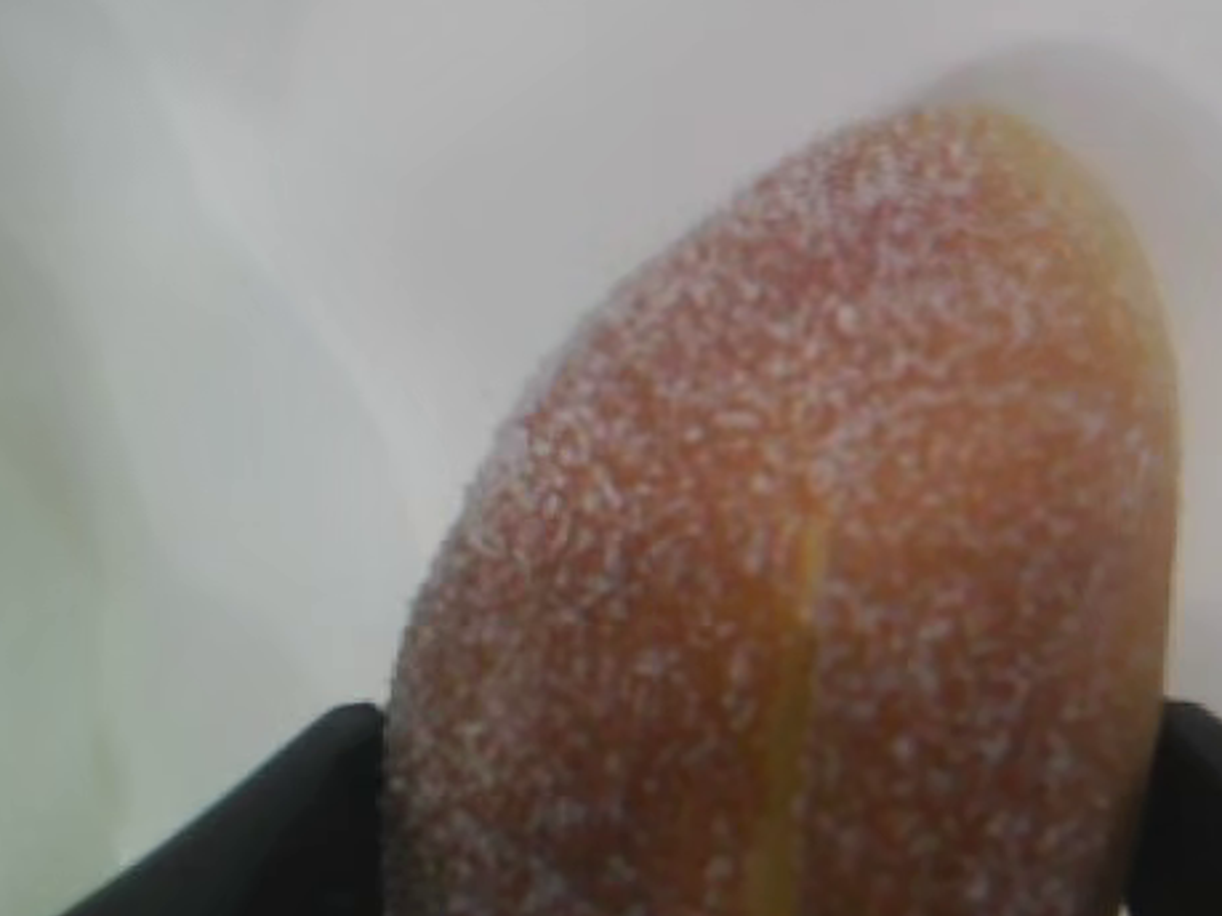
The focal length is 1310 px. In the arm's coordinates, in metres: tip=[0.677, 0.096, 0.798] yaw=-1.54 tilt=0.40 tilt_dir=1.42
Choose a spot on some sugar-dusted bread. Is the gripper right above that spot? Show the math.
Sugar-dusted bread: at (792, 661)
Spot straight below the gripper: (765, 799)
Offset right in the picture ≈ 0.012 m
Offset up in the picture ≈ 0.027 m
Picture right, in the arm's axes = (cos(yaw), sin(yaw)) = (cos(-1.54), sin(-1.54)) = (0.031, -1.000)
Picture up, in the arm's axes = (-sin(yaw), cos(yaw)) = (1.000, 0.031)
Move = offset right × picture right + offset up × picture up = 0.012 × (0.031, -1.000) + 0.027 × (1.000, 0.031) = (0.027, -0.011) m
New position = tip + move = (0.677, 0.096) + (0.027, -0.011) = (0.704, 0.085) m
Distance to move = √(0.027² + (-0.011)²) = 0.029 m
Lined up (within 0.02 m)? 0.029 ≥ 0.02, so no
